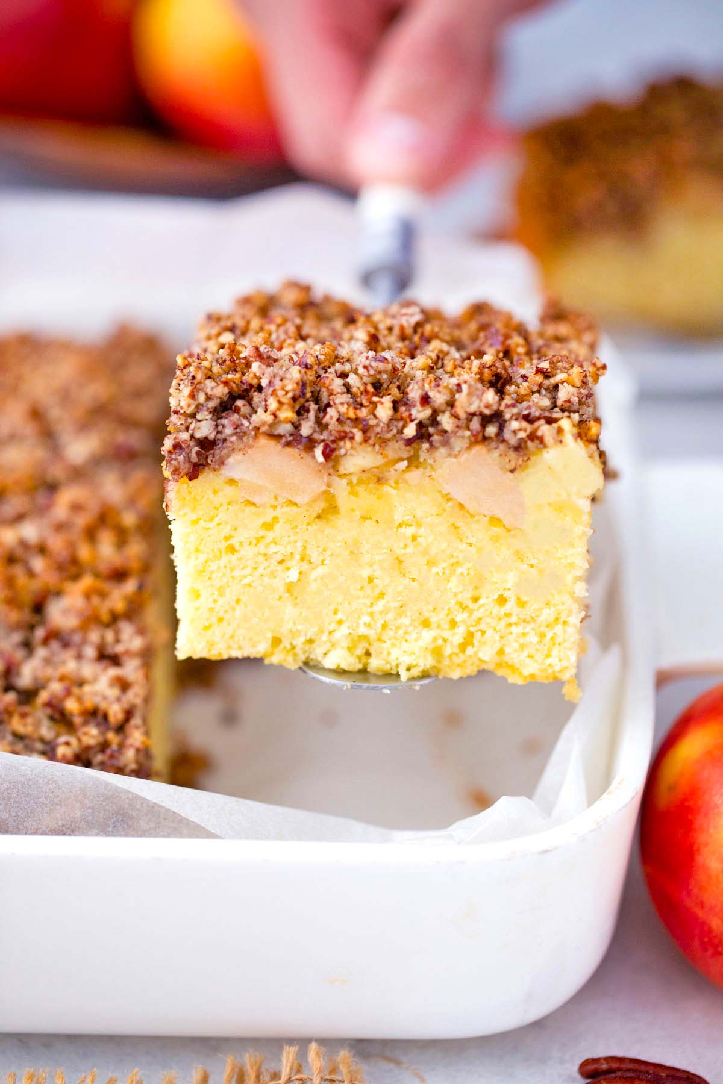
[INFO] range to the slice of cake at (382, 488): 0.264 metres
[INFO] the slice of cake at (382, 488) - width: 0.065 metres
